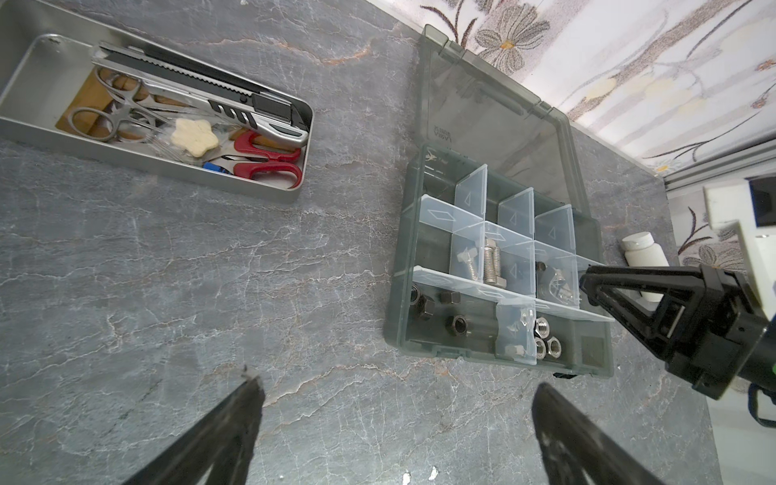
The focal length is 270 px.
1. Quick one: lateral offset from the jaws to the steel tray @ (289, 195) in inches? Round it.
Left: 4 inches.
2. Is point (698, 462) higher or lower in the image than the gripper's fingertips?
Lower.
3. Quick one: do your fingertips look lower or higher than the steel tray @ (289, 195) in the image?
Lower.
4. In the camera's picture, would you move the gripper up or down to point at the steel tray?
Up.
